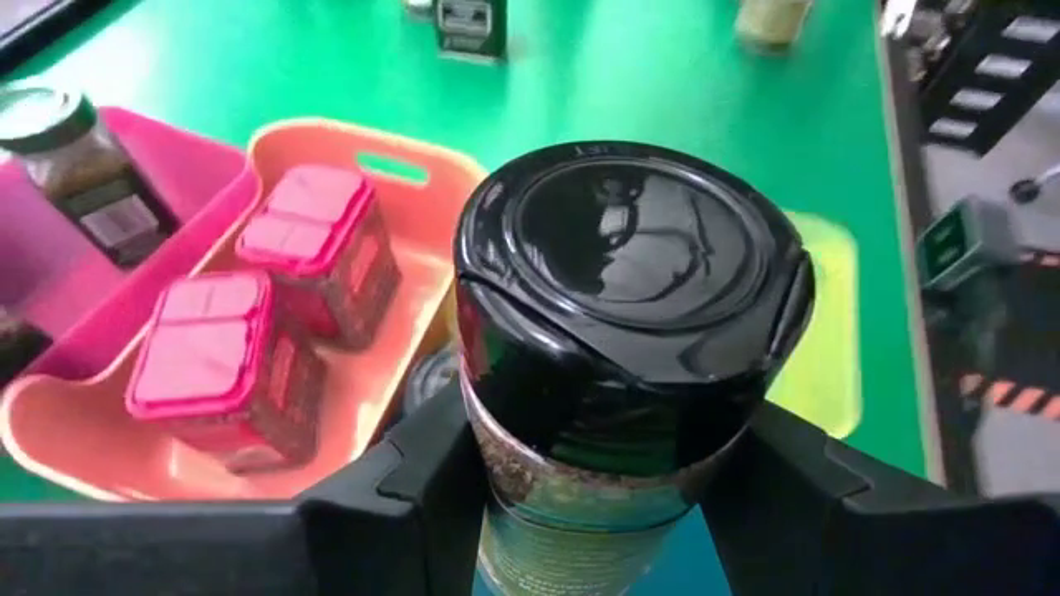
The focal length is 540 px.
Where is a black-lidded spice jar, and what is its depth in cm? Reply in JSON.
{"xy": [635, 272], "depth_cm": 6.5}
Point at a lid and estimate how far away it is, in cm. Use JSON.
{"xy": [45, 113], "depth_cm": 25.4}
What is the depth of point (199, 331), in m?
0.217
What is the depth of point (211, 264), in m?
0.281
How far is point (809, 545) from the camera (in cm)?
6.3
